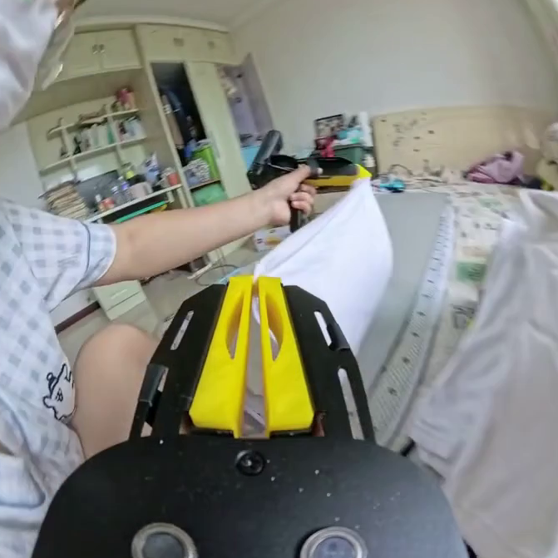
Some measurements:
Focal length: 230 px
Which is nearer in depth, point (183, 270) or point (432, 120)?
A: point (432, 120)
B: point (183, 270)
A
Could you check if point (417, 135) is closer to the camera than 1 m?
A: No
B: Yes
A
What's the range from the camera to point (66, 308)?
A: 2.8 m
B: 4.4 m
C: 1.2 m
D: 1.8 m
D
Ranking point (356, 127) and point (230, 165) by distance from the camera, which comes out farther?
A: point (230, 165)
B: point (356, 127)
A
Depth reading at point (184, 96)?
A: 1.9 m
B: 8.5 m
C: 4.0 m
A
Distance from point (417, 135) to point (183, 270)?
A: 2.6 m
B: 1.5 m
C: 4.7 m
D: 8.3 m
A
